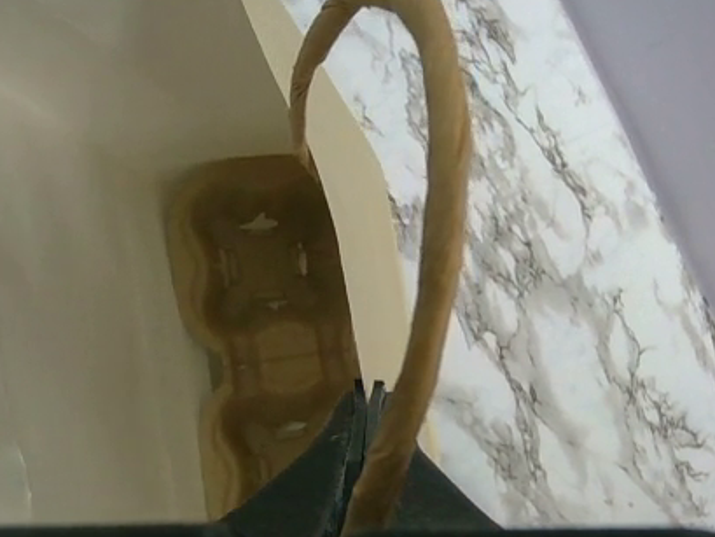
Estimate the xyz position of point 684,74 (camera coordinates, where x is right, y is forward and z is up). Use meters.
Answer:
(0.257, 0.532, 0.152)

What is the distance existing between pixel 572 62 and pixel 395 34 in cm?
16.5

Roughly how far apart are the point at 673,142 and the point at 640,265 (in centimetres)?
10.5

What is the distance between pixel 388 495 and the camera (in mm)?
87

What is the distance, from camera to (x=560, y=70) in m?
0.584

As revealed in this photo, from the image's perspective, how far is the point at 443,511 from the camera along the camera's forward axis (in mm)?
81

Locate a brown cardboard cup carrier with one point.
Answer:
(264, 296)

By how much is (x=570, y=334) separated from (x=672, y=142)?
0.188 m

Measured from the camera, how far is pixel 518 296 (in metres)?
0.519

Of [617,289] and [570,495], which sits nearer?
[570,495]

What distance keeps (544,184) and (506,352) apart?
14.4cm

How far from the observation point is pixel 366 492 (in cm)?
8.8

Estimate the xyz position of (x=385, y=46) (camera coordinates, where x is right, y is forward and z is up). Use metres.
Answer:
(0.022, 0.530, 0.167)

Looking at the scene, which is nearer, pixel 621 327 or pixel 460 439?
pixel 460 439

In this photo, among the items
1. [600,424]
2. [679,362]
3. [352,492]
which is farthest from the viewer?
[679,362]

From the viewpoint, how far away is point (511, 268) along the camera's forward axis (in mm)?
523

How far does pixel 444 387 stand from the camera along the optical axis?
48.3 cm

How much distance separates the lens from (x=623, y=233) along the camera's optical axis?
568mm
